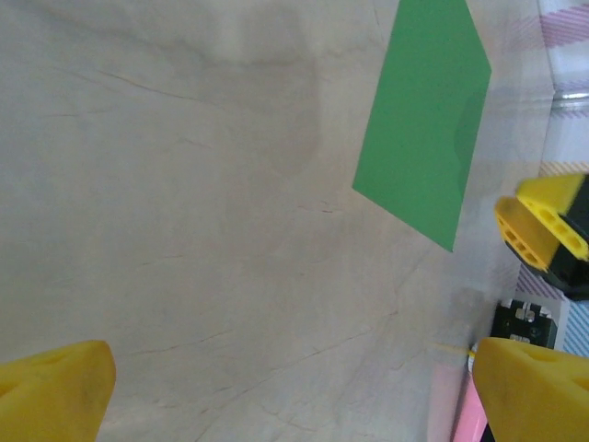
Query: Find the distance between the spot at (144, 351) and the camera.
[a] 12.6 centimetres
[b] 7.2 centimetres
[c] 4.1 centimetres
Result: [a] 12.6 centimetres
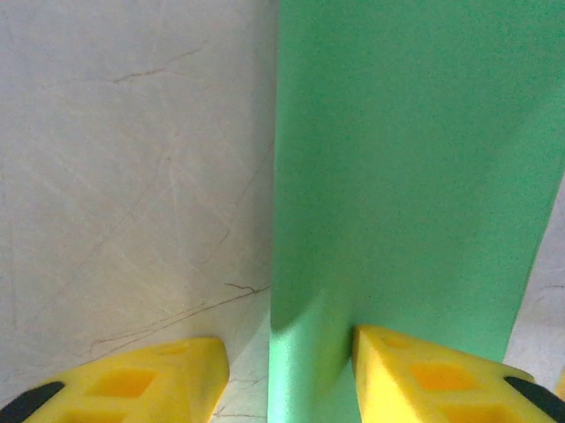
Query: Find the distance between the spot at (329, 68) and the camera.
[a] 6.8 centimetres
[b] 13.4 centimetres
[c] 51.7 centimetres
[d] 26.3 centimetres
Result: [a] 6.8 centimetres
